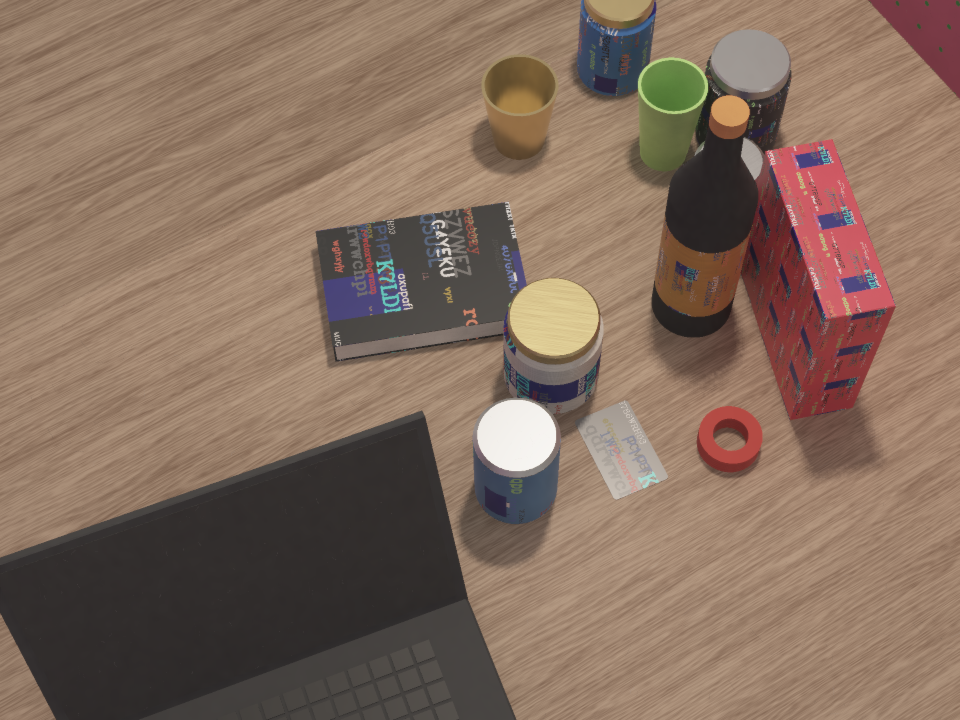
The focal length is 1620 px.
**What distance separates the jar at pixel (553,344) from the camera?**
The jar at pixel (553,344) sits about 140 cm away.

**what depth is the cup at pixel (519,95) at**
It's 162 cm away.

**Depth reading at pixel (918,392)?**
About 149 cm.

